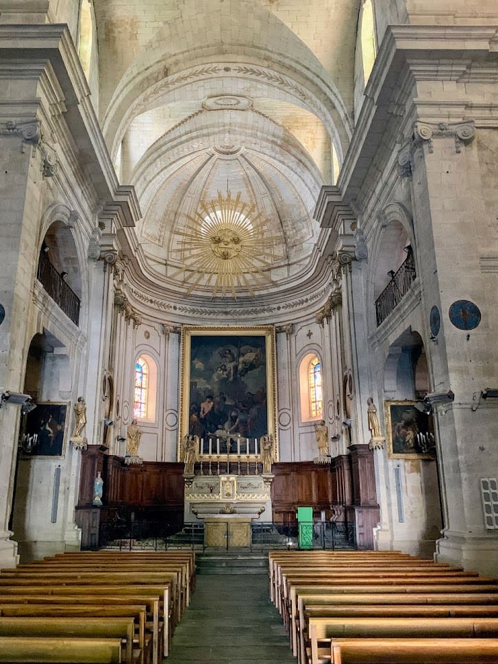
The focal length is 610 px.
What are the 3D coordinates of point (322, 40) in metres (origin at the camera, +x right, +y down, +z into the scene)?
(2.20, -8.66, 17.67)

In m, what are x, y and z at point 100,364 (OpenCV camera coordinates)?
(-4.23, 0.91, 17.17)

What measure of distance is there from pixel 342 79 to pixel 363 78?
1105 mm

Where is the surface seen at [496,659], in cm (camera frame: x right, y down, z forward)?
(153, 202, 389)

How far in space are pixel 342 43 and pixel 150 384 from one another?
14796mm

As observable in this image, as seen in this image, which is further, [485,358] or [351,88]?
[351,88]

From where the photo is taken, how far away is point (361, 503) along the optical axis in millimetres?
16109

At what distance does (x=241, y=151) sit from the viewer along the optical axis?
2559 centimetres

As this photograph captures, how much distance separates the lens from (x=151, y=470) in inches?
910

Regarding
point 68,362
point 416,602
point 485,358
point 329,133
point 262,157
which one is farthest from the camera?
point 262,157

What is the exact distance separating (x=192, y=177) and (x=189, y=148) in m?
2.34

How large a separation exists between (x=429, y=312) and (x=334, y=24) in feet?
34.9

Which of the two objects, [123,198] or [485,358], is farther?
[123,198]

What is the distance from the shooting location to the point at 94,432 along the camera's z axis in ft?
54.5

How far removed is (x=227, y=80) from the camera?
2063cm

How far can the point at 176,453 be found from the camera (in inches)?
970

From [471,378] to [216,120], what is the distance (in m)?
16.0

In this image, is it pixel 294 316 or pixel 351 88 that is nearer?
pixel 351 88

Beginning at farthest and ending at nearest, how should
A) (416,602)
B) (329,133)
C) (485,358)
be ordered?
(329,133), (485,358), (416,602)

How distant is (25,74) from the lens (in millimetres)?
11762

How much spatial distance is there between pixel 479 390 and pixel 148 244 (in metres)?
18.3

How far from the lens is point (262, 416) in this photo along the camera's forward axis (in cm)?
2538

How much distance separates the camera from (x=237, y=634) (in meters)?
7.89
